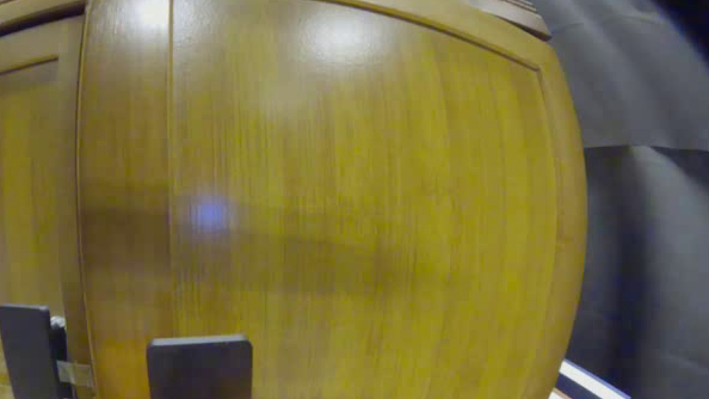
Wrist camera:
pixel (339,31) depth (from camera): 193 mm
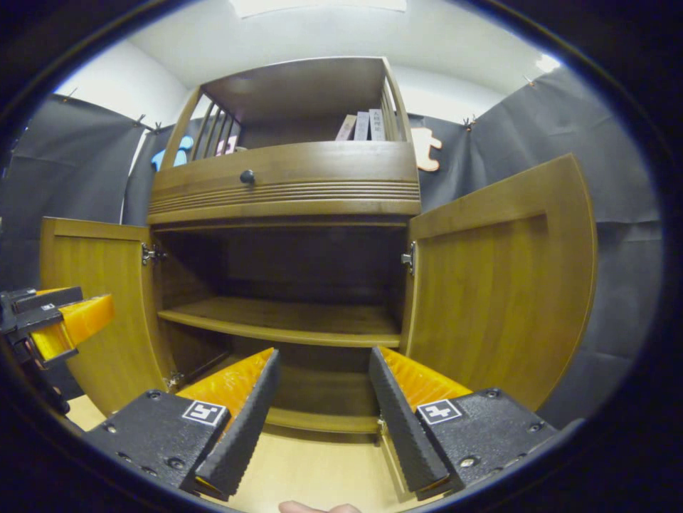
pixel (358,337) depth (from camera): 356 mm
